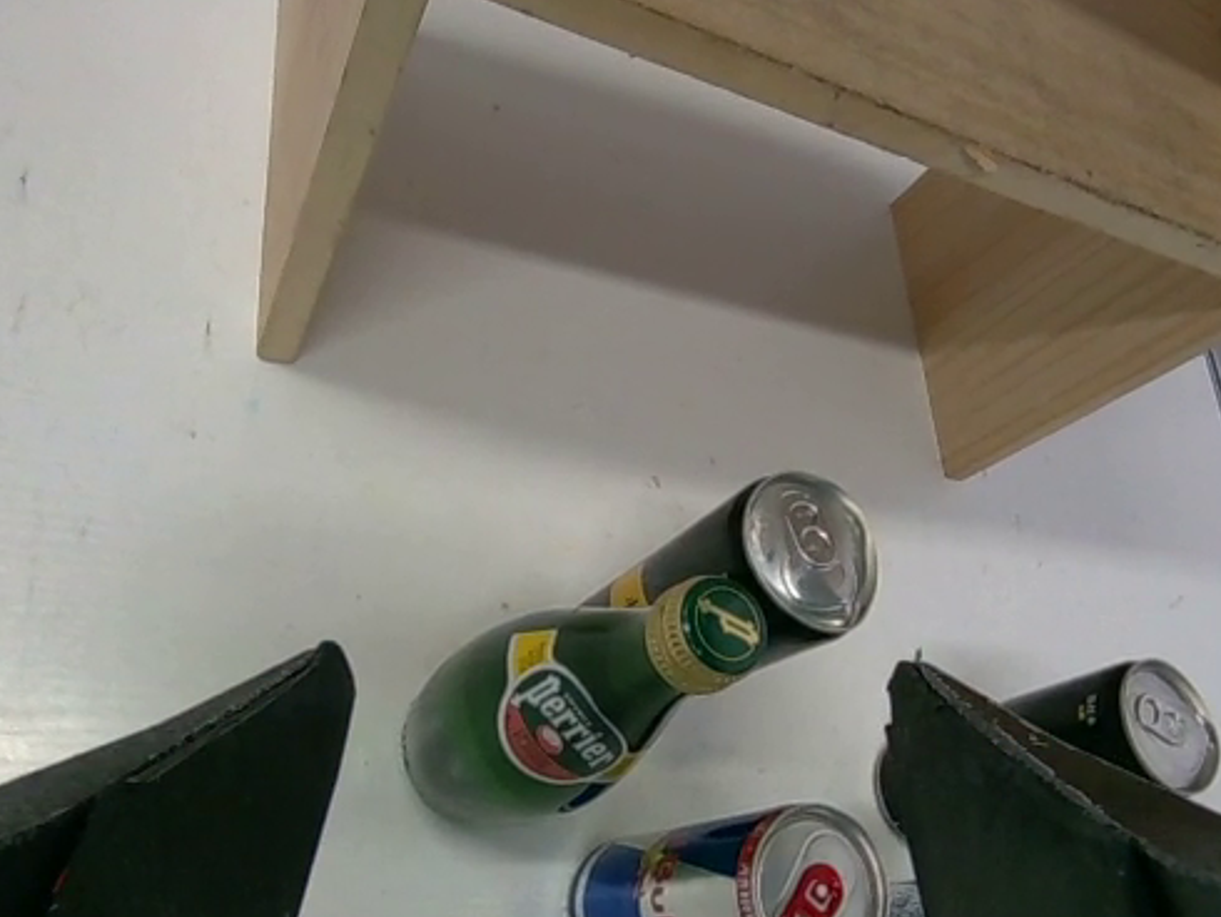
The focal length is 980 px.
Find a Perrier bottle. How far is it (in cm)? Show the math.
Position in the image: (539, 716)
Endpoints: (558, 611), (614, 781)
Size in pixels = √((614 − 558)² + (781 − 611)²) = 179 px
Physical size ≈ 5.4 cm
Distance from the camera = focal length × physical size ÷ size in pixels = 980 × 5.4 ÷ 179 = 29.6 cm
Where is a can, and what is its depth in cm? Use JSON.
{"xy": [771, 893], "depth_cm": 28.6}
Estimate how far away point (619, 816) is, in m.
0.412
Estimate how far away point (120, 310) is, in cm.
37.7
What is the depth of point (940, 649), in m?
0.535
